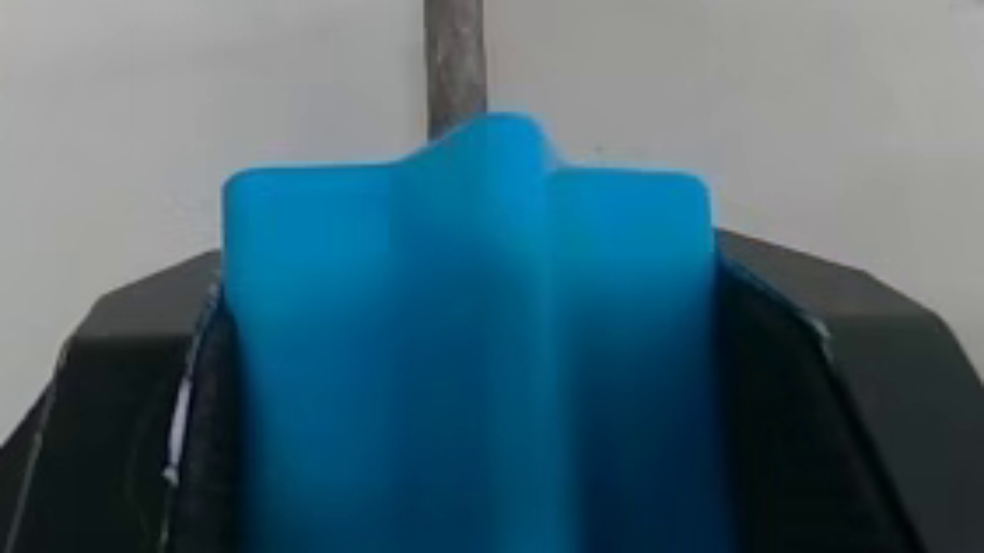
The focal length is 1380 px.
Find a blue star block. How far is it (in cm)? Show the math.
Location: (484, 390)
Edge pixels: (248, 389), (713, 358)
Apparent size = sqrt((713 - 248)^2 + (389 - 358)^2) = 466 px
Real size ≈ 2.8 cm
Distance = focal length * real size / apparent size = 1380 * 2.8 / 466 = 8.3 cm
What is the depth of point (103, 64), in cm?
11.1
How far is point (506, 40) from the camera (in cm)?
11.2
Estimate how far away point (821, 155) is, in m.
0.11
